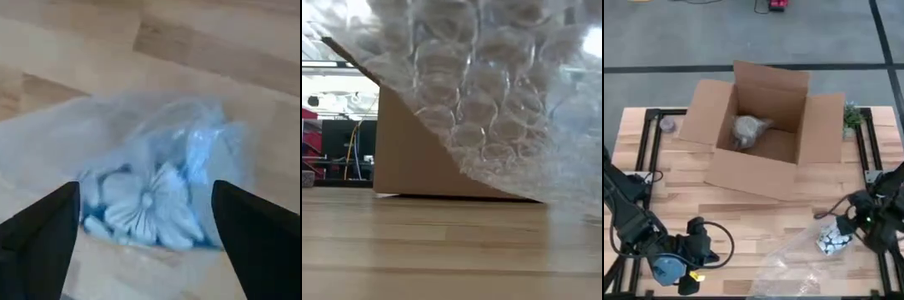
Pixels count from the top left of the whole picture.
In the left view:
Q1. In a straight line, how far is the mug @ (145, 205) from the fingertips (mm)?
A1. 133mm

